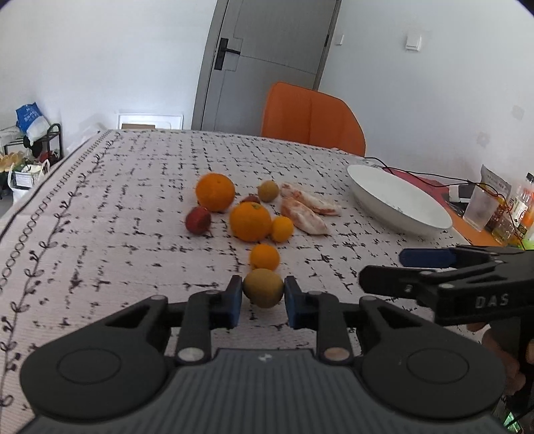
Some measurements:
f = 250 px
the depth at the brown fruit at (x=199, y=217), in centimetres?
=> 21.5 cm
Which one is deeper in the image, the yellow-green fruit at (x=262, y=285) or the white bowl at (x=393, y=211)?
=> the white bowl
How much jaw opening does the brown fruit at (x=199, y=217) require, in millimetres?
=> 24 mm
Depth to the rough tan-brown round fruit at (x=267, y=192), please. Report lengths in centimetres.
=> 30.0 cm
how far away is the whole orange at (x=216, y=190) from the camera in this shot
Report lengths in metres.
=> 0.246 m
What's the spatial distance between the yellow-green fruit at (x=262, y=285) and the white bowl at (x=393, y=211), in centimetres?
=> 23.6 cm
